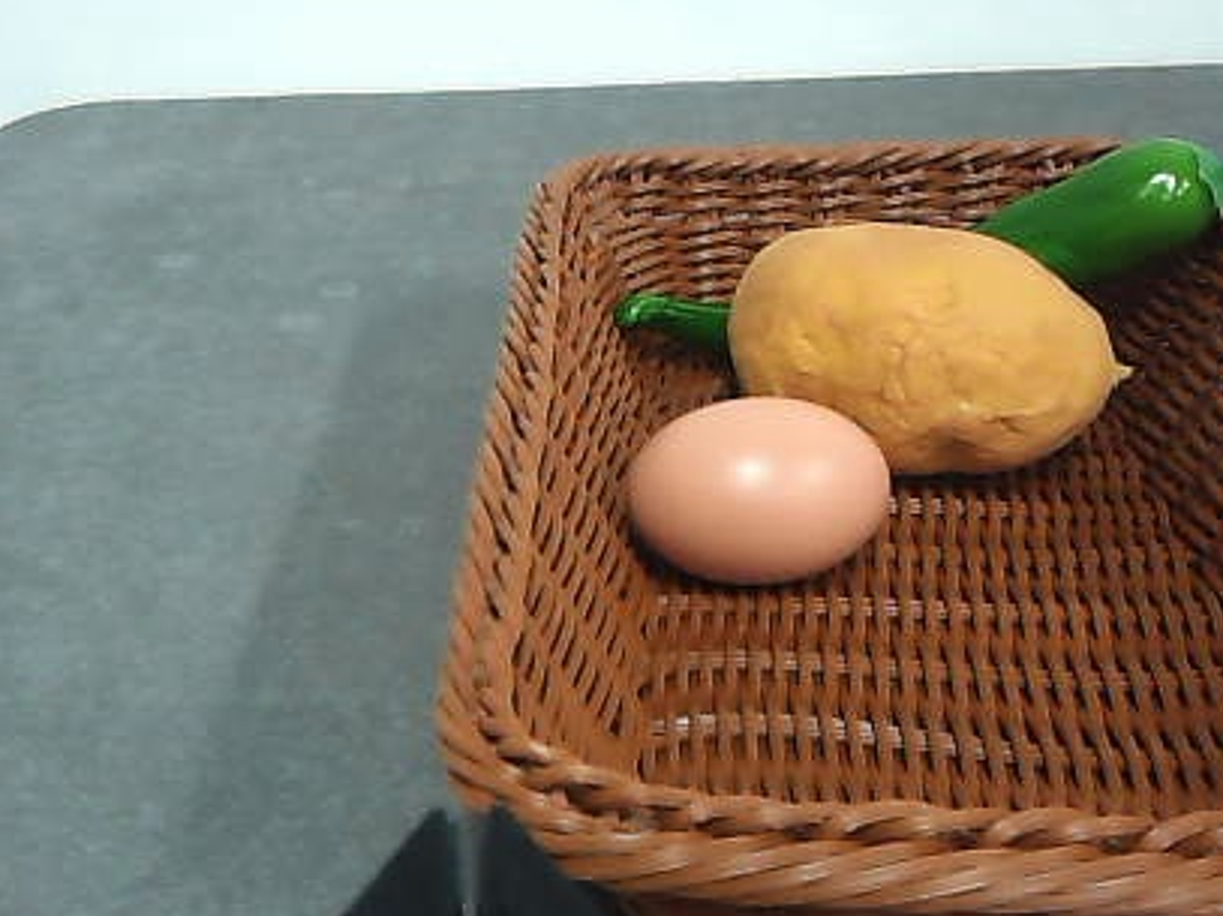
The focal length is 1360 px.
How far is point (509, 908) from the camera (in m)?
0.101
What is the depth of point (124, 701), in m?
0.315
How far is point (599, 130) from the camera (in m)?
0.644
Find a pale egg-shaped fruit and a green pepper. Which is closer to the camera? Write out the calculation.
Pale egg-shaped fruit: at (752, 491), depth ≈ 30.0 cm
Green pepper: at (1152, 196), depth ≈ 35.7 cm
Compare the depths: 30.0 < 35.7
Closer to the camera: pale egg-shaped fruit
